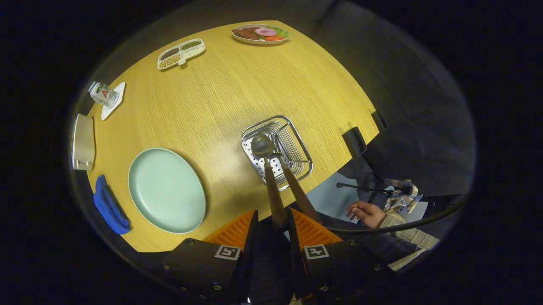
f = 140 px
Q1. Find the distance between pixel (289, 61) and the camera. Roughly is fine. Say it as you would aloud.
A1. thirty-one centimetres

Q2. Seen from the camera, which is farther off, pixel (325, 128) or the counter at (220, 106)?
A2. pixel (325, 128)

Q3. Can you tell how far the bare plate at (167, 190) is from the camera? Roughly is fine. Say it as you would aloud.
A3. twenty-one centimetres

